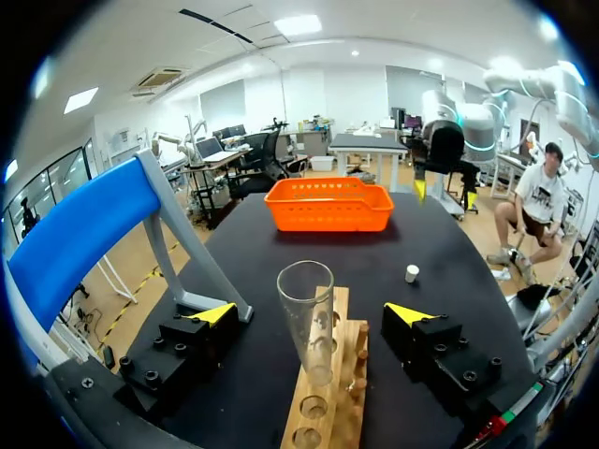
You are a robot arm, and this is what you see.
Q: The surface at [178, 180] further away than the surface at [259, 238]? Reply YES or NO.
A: YES.
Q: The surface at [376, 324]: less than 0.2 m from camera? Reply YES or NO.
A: NO.
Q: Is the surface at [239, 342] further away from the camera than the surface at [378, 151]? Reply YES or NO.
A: NO.
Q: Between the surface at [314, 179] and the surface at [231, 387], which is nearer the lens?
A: The surface at [231, 387].
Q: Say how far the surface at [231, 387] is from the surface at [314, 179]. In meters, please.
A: 0.509 m.
